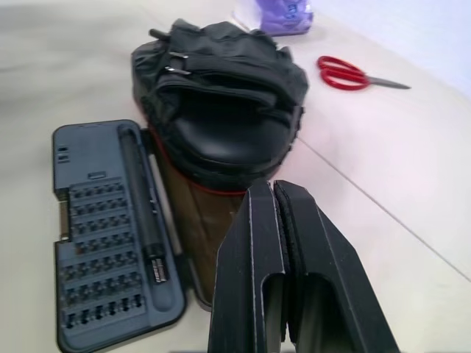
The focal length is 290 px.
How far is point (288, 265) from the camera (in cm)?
6.2
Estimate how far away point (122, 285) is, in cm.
19.9
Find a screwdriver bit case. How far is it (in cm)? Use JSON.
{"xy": [110, 301], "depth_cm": 19.1}
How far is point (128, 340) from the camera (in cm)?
18.6
